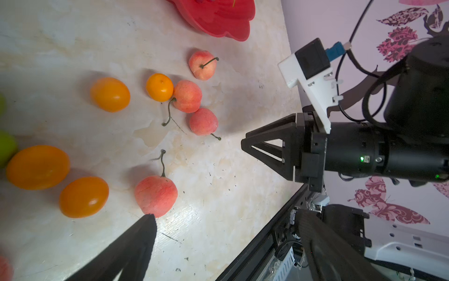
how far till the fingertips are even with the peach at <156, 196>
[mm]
54

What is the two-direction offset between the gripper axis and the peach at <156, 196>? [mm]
left 69 / down 35

